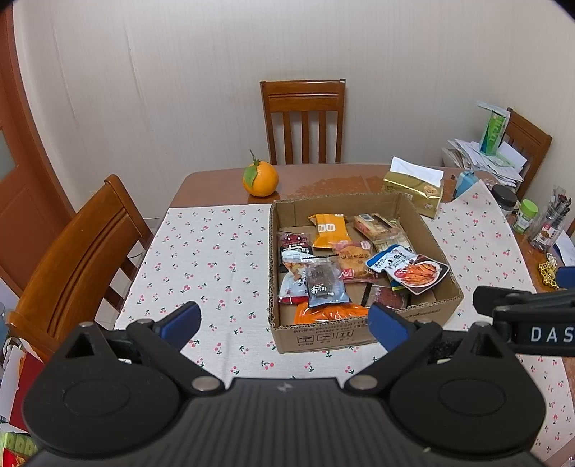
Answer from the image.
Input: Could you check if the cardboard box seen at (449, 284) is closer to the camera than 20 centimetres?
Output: no
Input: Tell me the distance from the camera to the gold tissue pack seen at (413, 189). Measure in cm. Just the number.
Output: 49.4
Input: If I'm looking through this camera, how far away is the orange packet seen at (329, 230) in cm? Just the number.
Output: 44.1
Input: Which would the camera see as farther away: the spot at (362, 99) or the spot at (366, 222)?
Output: spot at (362, 99)
